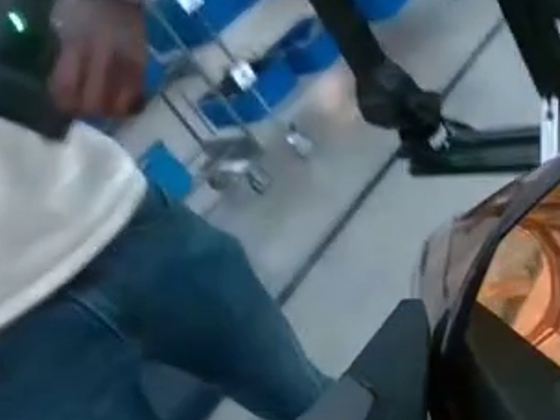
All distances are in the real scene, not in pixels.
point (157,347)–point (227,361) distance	9.4 centimeters.
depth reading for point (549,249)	13.7 centimeters.
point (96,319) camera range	73.7 centimeters.
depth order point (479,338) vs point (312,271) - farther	Point (312,271).
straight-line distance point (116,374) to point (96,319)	8.4 centimeters.
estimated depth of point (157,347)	78.1 centimeters.
